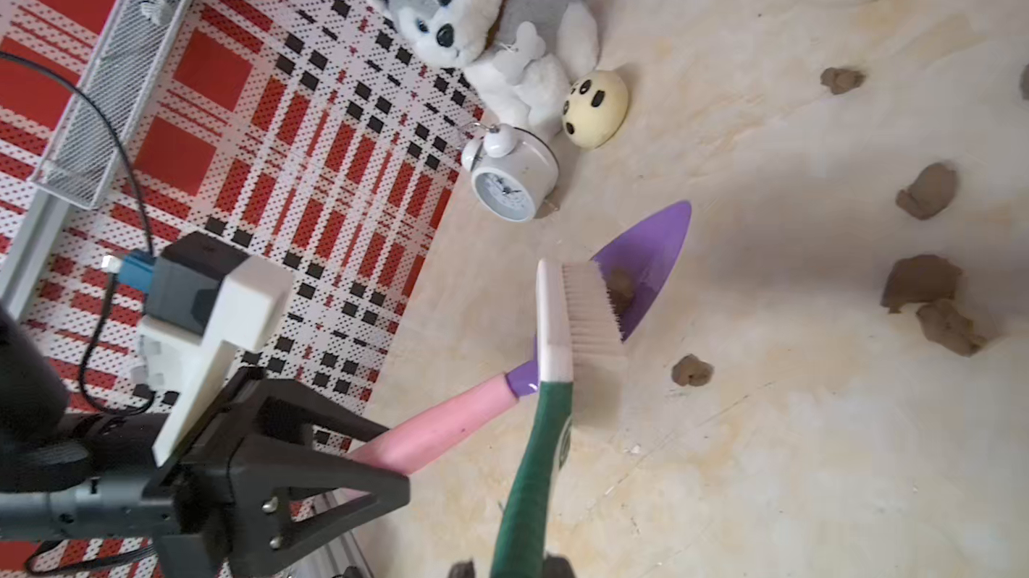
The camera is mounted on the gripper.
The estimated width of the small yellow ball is 5.7 cm.
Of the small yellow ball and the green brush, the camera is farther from the small yellow ball.
